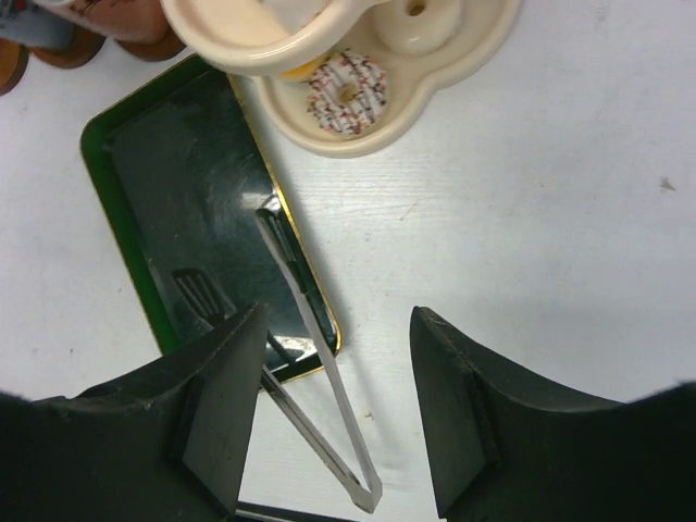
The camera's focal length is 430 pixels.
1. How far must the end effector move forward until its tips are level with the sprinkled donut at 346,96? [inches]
9.8
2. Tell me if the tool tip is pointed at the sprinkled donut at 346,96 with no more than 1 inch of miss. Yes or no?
no
